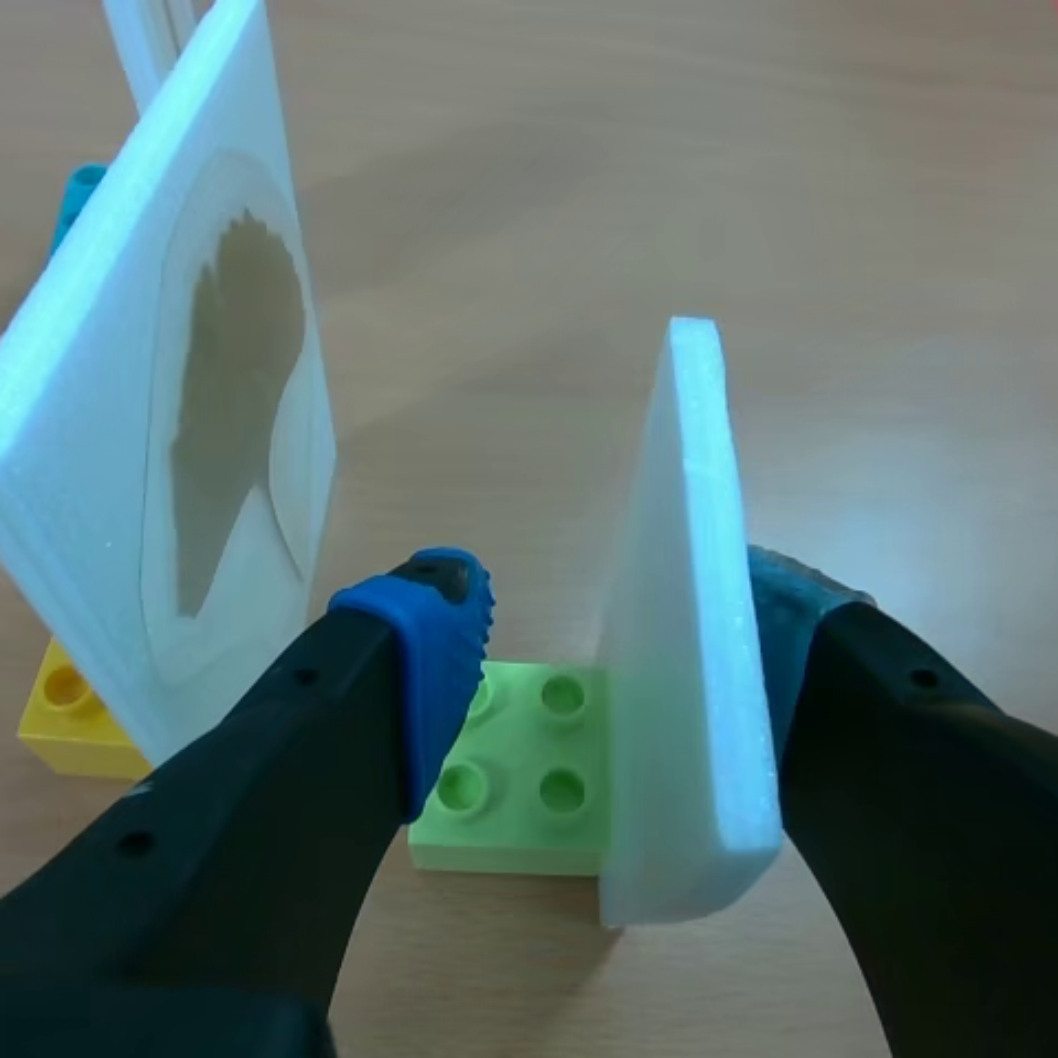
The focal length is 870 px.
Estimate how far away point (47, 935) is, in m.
0.065
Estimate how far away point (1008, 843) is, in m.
0.080
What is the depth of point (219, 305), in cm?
10.5
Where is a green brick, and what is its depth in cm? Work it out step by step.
Pixel: (521, 805)
Edges: (506, 871), (517, 664)
Size in pixels = √((517 − 506)² + (871 − 664)²) = 207 px
True size ≈ 3.4 cm
Depth = focal length × true size ÷ size in pixels = 870 × 3.4 ÷ 207 = 14.3 cm
